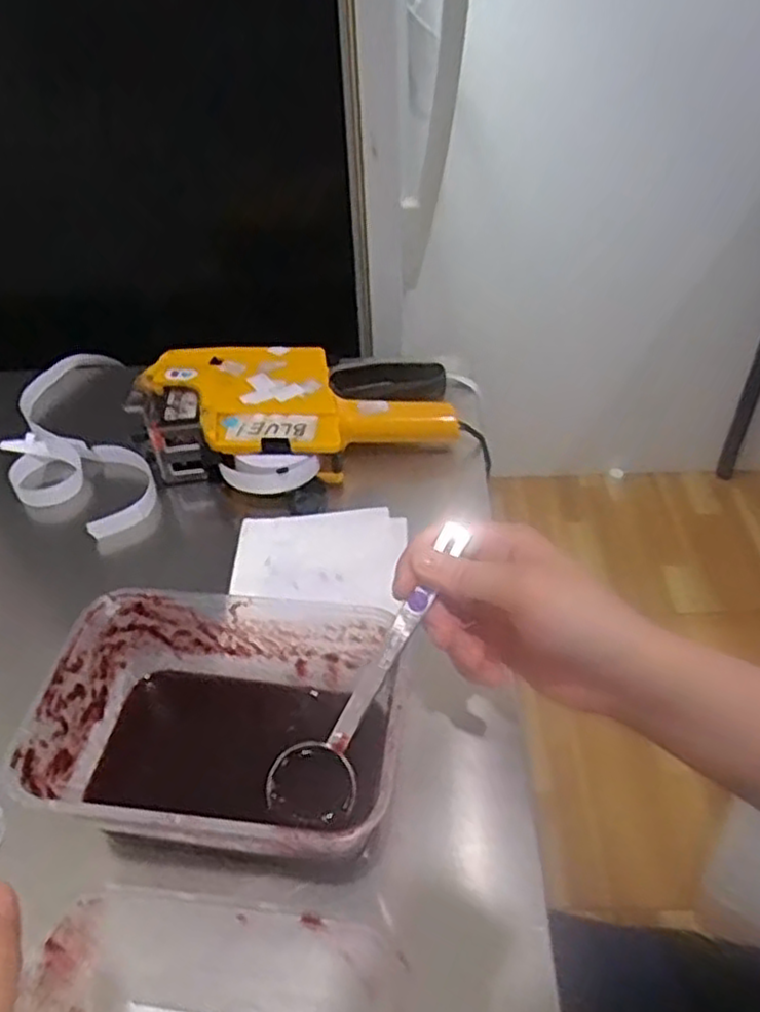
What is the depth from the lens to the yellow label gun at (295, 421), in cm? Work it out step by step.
Edge pixels: (127, 408), (452, 408)
Real size across the line of sight: about 24.9 cm
Apparent size = 452 - 127 = 325 px
Focal length: about 750 px
Distance = focal length * real size / apparent size = 750 * 24.9 / 325 = 57.5 cm
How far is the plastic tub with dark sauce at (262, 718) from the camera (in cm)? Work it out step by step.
Edge pixels: (15, 741), (396, 738)
Real size across the line of sight: about 19.2 cm
Apparent size = sqrt((396 - 15)^2 + (741 - 738)^2) = 381 px
Distance = focal length * real size / apparent size = 750 * 19.2 / 381 = 37.8 cm
